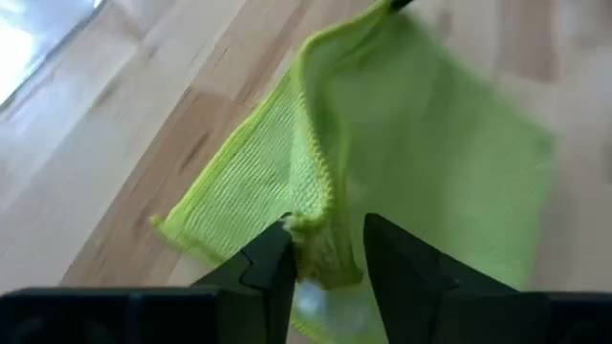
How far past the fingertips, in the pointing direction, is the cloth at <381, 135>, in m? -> Approximately 0.063 m.
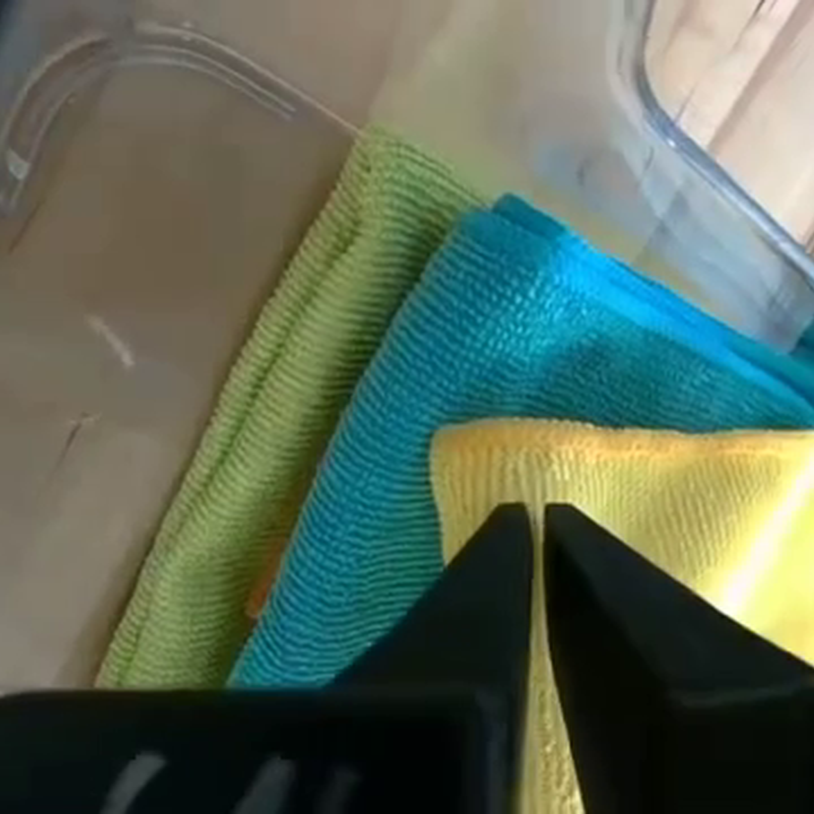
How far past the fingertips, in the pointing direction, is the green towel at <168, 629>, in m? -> Approximately 0.034 m.
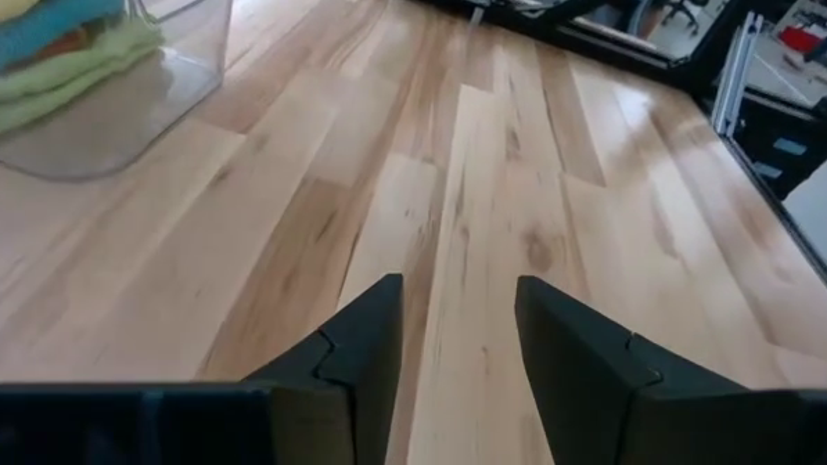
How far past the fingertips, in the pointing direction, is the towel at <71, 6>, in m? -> Approximately 0.176 m.
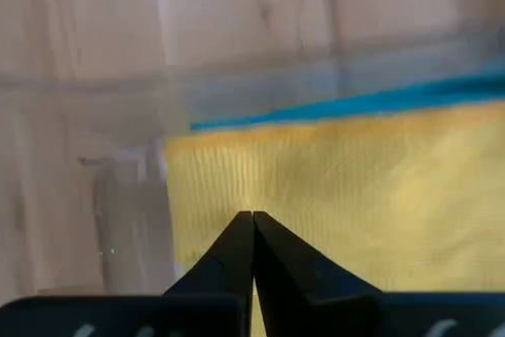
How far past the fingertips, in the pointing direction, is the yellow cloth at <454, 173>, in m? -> Approximately 0.043 m.
